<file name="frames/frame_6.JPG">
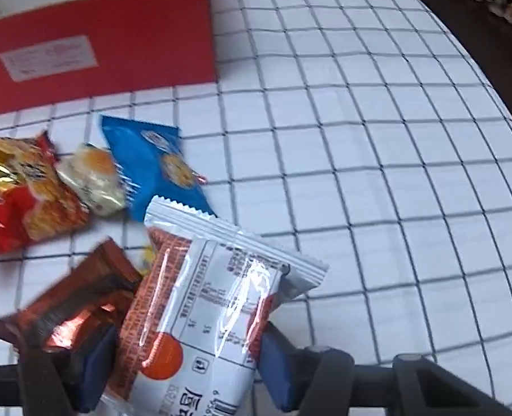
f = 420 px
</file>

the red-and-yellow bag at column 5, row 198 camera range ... 9.6 inches
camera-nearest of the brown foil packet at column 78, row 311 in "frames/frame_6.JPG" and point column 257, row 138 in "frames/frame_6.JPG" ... The brown foil packet at column 78, row 311 in "frames/frame_6.JPG"
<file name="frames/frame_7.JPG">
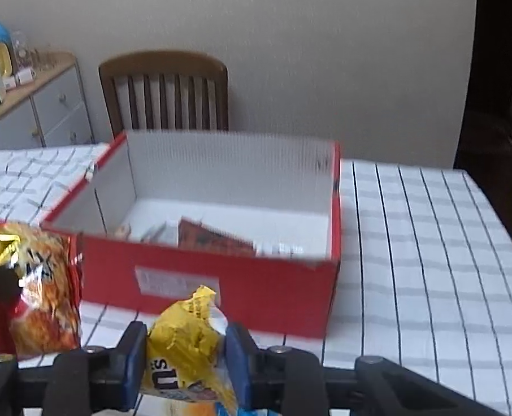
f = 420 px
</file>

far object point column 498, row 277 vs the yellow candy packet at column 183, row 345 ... Point column 498, row 277
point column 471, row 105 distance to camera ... 110.9 inches
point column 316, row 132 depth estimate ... 54.4 inches
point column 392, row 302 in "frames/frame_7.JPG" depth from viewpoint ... 17.1 inches
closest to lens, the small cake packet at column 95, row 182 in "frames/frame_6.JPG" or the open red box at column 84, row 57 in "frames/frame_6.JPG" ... The small cake packet
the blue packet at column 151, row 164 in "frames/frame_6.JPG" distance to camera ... 10.1 inches
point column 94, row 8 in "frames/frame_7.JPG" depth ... 46.0 inches
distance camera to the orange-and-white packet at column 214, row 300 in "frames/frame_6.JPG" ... 5.2 inches
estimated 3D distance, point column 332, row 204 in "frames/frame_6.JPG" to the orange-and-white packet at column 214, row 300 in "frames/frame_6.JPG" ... 7.1 inches
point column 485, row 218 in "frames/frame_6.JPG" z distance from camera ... 11.6 inches
